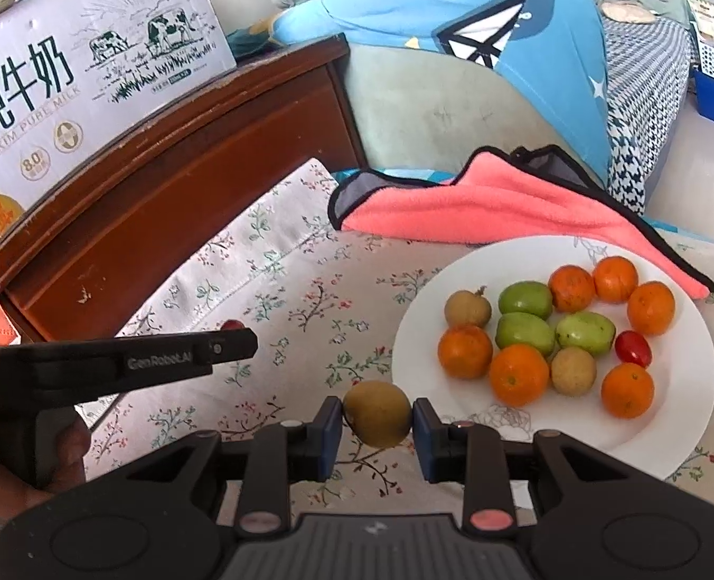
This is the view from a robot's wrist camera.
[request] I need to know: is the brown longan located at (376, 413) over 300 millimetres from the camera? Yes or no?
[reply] no
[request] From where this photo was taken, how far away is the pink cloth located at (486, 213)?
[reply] approximately 310 millimetres
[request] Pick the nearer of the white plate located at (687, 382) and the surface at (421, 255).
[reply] the white plate located at (687, 382)
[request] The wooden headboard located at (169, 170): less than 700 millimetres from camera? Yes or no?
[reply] yes
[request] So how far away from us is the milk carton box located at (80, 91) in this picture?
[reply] approximately 273 millimetres
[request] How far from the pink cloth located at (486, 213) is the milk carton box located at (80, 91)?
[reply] approximately 398 millimetres
